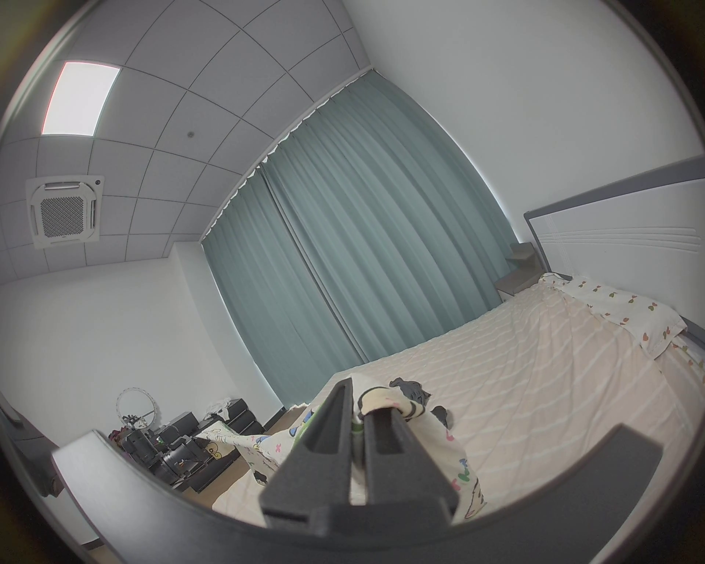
Q1. Which is the far one, point x=259, y=232 or point x=494, y=155? Tell me briefly.
A1. I'd go with point x=259, y=232.

Q2. Which is the far one, point x=286, y=313 or point x=457, y=381? Tell me briefly.
A2. I'd go with point x=286, y=313.

Q3. Which is the far one, point x=295, y=203 or point x=498, y=182? Tell me briefly.
A3. I'd go with point x=295, y=203.

Q4. What's the distance from my viewpoint to point x=215, y=238? Tell me briefly.
A4. Close to 7.8 feet.

Q5. Checking: how far is point x=498, y=182 from point x=215, y=238? Tell me briefly.
A5. Approximately 10.9 feet.

Q6. Straight-line distance, point x=295, y=203 to point x=286, y=313? Tell me briefly.
A6. About 3.9 feet, straight-line.

Q7. Q: distance between point x=457, y=381 and point x=259, y=232? Tell me briefly.
A7. That's roughly 7.5 feet.

